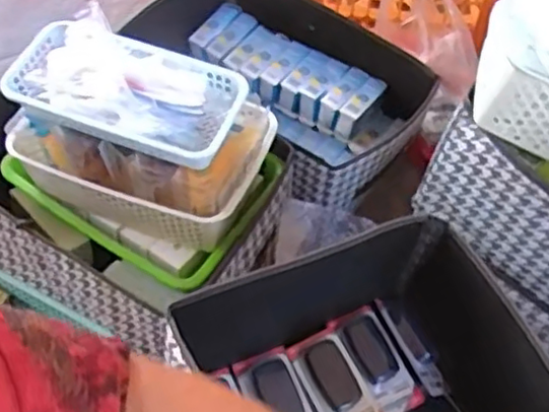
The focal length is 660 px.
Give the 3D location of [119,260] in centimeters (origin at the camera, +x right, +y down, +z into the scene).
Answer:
(-19.8, 6.6, 87.0)

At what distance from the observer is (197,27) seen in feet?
3.568

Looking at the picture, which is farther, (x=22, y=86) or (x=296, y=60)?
(x=296, y=60)

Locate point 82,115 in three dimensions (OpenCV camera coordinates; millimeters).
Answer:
(-211, -101, 728)

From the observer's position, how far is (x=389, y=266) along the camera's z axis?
0.675m

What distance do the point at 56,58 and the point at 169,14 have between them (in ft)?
1.116

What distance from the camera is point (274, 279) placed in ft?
1.940

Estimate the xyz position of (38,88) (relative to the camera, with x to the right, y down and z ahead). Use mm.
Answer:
(-271, -136, 757)

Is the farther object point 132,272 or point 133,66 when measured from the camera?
point 132,272

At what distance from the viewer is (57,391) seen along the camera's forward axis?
29.6 centimetres

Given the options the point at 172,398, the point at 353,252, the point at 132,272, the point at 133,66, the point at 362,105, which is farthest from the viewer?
the point at 362,105

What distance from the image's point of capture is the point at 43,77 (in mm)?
763

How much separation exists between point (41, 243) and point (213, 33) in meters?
0.474

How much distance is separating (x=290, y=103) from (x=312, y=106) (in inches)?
1.38

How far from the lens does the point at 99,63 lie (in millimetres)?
745

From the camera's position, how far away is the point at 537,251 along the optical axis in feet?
2.312

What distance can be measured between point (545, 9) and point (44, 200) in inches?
25.18

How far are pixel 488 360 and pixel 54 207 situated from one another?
567 mm

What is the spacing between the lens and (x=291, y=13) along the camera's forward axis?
1.080 meters

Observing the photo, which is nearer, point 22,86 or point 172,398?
point 172,398

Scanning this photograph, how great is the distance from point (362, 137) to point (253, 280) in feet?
1.725

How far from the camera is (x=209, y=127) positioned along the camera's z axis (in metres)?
0.773

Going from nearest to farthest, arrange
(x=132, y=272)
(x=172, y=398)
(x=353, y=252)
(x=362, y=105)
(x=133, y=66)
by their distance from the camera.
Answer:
(x=172, y=398) < (x=353, y=252) < (x=133, y=66) < (x=132, y=272) < (x=362, y=105)
